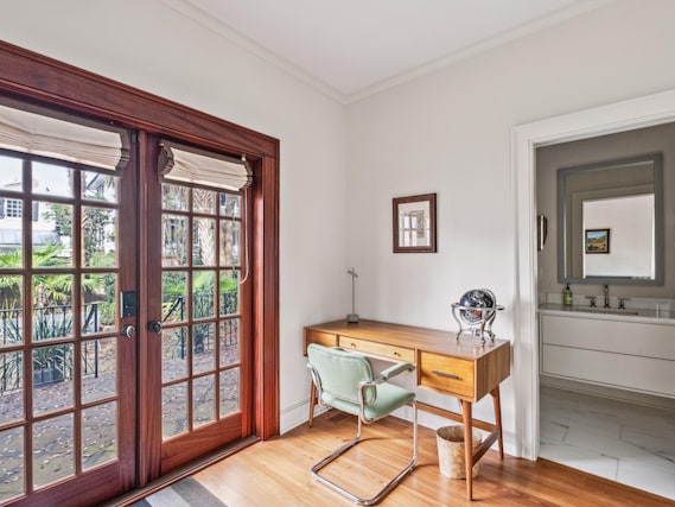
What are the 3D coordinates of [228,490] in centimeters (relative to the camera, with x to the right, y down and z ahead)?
(-62, 134, 199)

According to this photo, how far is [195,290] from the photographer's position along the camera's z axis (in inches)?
89.5

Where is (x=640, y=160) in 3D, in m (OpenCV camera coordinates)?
(2.64, -0.81, 3.14)

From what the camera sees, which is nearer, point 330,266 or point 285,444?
point 285,444

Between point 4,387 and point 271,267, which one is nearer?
point 4,387

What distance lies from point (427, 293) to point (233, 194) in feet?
5.42

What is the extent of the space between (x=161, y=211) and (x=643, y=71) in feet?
9.37

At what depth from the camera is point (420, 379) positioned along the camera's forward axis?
221 centimetres

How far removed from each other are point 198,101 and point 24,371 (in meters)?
1.70

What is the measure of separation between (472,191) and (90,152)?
92.8 inches

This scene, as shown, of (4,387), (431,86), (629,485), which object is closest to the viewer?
(4,387)

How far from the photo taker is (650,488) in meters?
2.02

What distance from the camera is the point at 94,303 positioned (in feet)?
6.08

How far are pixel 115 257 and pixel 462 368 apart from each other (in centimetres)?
202

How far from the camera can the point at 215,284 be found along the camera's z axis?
2.39m

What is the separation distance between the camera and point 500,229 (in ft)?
8.01

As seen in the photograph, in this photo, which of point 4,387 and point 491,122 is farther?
point 491,122

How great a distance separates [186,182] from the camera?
220 centimetres

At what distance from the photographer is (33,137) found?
158 centimetres

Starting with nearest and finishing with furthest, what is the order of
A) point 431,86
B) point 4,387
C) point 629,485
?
point 4,387 < point 629,485 < point 431,86

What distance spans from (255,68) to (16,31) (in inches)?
52.8

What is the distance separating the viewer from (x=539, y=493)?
6.56 ft

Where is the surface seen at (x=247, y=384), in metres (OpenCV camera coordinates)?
(-0.66, 0.95, 2.56)
